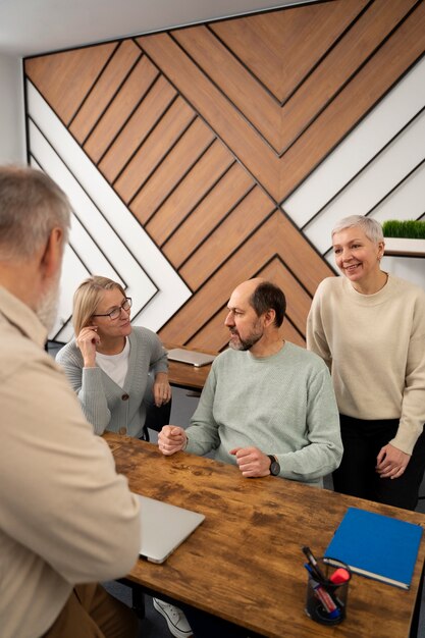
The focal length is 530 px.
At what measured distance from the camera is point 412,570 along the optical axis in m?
1.23

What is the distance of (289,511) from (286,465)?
0.96 feet

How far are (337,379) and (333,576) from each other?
1.22m

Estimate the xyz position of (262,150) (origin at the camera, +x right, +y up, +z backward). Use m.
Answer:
(0.42, 1.42, -4.47)

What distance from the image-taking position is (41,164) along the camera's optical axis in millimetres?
5797

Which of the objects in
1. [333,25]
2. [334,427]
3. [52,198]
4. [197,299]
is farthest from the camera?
[197,299]

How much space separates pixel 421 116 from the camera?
383cm

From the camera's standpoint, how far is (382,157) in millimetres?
3992

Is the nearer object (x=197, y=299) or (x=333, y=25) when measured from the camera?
(x=333, y=25)

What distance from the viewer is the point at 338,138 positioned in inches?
162

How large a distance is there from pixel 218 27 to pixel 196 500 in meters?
4.22

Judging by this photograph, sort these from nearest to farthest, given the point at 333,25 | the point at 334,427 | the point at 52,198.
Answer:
the point at 52,198, the point at 334,427, the point at 333,25

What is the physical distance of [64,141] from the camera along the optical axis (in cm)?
556

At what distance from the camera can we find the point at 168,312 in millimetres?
5207

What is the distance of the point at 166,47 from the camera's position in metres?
4.78

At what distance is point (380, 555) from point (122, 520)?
75 centimetres

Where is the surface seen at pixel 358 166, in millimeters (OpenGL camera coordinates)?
(1124, 1175, -4094)

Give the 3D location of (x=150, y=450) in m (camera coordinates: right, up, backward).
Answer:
(-0.21, -0.45, -1.83)

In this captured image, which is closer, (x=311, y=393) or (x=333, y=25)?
(x=311, y=393)

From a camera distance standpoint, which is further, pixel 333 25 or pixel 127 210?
pixel 127 210

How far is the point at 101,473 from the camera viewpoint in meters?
0.81

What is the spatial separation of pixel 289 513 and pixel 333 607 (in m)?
0.39

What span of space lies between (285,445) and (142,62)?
4246 mm
